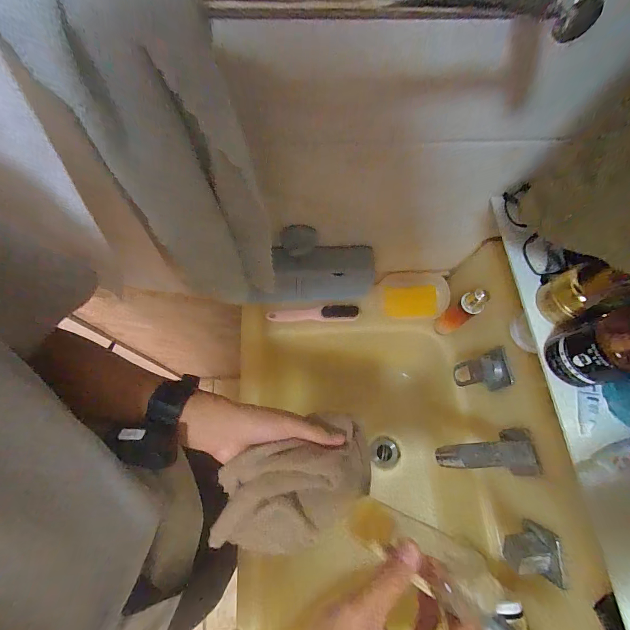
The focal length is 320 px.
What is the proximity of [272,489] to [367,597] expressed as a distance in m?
0.12

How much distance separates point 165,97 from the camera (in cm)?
21.7

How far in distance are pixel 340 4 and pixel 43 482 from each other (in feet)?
1.25

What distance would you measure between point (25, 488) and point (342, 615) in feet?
0.79

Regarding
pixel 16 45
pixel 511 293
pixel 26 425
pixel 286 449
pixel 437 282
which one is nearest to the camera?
pixel 16 45

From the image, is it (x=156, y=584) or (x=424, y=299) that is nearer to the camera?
(x=156, y=584)

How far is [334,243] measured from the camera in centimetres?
52.1

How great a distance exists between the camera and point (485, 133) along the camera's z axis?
1.162ft

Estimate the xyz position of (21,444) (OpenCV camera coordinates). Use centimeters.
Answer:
(-20.6, 9.1, 22.7)

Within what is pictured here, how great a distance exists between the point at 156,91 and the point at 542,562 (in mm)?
654

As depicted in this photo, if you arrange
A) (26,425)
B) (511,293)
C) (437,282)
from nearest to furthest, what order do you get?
(26,425), (511,293), (437,282)

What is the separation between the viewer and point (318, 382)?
717 mm

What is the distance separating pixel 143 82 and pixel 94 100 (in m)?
0.04

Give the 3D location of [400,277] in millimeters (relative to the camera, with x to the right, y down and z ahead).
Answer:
(168, -75, 637)

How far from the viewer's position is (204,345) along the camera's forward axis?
93.0 cm

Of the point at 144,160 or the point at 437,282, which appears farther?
the point at 437,282

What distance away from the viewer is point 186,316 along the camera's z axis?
2.555 ft

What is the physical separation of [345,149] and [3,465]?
0.41 m

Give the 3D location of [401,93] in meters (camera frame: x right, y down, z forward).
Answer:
(0.079, -0.204, 0.298)

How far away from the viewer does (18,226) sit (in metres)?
0.30

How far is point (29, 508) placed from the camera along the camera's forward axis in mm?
233

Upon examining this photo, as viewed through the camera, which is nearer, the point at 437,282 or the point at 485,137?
the point at 485,137

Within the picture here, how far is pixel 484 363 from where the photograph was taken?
1.753 feet
